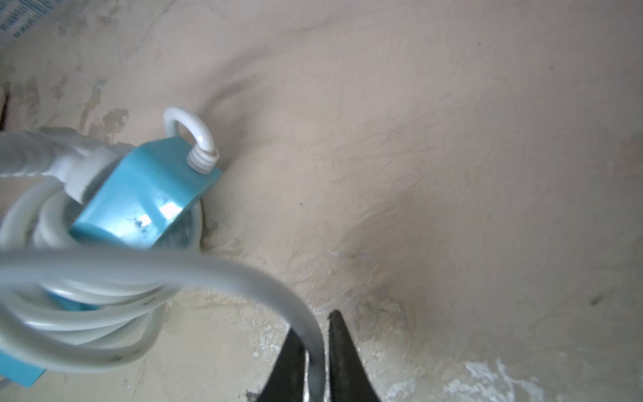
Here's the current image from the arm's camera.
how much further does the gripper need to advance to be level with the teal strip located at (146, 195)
3.1 centimeters in the pointing direction.

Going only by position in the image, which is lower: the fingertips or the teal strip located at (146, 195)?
In the image, the fingertips appear lower than the teal strip located at (146, 195).

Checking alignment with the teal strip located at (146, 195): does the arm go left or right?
The answer is left.

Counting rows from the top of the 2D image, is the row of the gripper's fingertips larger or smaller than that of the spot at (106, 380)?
The row number is smaller for the gripper's fingertips.

